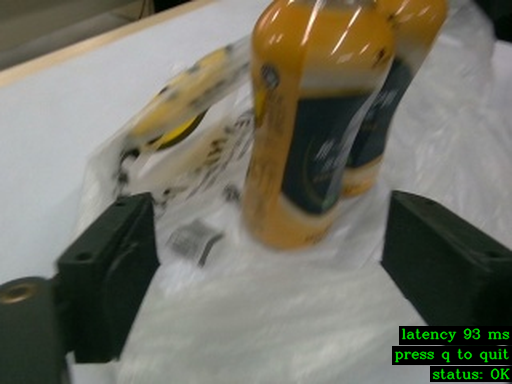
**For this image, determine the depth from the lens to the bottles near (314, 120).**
14.9 cm

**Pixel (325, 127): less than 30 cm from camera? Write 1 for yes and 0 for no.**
1

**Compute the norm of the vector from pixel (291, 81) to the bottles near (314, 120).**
2.1 cm

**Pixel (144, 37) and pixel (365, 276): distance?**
37.3 cm

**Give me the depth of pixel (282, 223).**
19.9 cm

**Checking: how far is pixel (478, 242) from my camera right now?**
7.5 cm

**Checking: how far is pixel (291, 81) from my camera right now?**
13.7 cm

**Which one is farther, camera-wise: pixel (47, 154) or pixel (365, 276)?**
pixel (47, 154)

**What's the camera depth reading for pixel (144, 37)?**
41.7 cm

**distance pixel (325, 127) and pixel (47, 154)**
22.8 cm

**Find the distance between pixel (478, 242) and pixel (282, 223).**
12.8 cm

